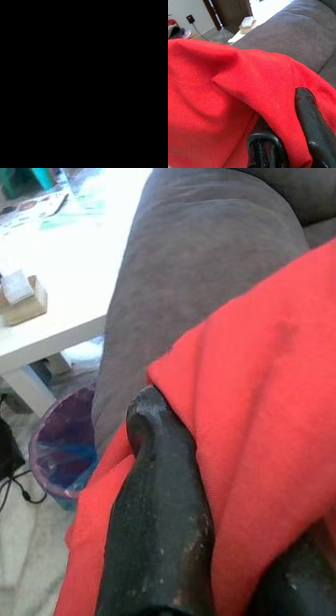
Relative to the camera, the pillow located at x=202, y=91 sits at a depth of 9 cm.
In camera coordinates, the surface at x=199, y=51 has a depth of 8 cm.
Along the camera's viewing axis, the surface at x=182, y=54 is 9 cm out.
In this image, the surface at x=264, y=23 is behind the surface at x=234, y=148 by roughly 38 cm.
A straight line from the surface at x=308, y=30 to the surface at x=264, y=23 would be 15 cm long.
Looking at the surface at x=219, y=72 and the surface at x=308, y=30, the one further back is the surface at x=308, y=30.
